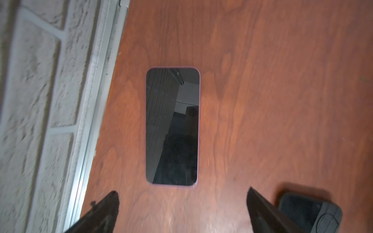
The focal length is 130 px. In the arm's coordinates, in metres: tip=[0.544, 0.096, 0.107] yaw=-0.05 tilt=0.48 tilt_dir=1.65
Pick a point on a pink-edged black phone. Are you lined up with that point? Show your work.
Pink-edged black phone: at (173, 127)
Going straight down, the gripper lands at: (188, 159)
Offset right in the picture ≈ -0.021 m
Offset up in the picture ≈ 0.042 m
Picture right, in the arm's axes = (cos(yaw), sin(yaw)) = (cos(-0.05), sin(-0.05)) = (0.999, -0.050)
Picture up, in the arm's axes = (-sin(yaw), cos(yaw)) = (0.050, 0.999)
Move = offset right × picture right + offset up × picture up = -0.021 × (0.999, -0.050) + 0.042 × (0.050, 0.999) = (-0.019, 0.043) m
Target = tip + move = (0.544, 0.096) + (-0.019, 0.043) = (0.525, 0.139) m
Distance to move = √((-0.019)² + 0.043²) = 0.047 m
Lined up (within 0.02 m)? 0.047 ≥ 0.02, so no
